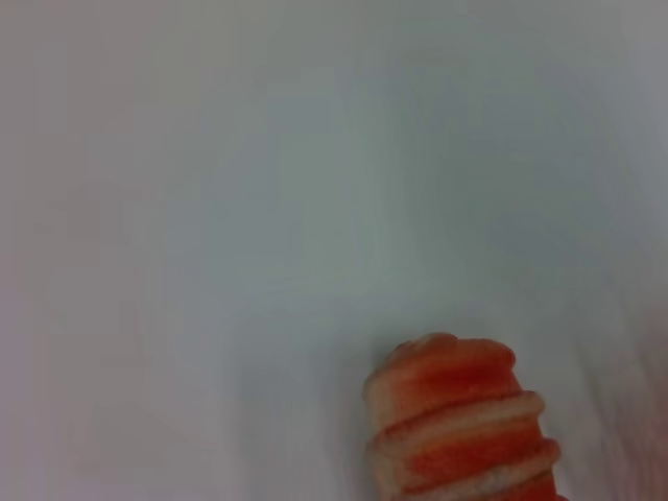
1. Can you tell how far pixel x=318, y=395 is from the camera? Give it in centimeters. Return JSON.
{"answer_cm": 21.5}
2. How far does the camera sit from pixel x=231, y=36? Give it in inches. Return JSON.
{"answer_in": 9.8}
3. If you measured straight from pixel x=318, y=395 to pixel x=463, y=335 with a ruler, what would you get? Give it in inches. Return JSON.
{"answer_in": 2.3}
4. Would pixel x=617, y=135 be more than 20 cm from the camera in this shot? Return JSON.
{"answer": true}
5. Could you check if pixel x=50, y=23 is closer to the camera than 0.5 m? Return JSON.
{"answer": true}
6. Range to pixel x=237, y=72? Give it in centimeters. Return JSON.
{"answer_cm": 24.5}
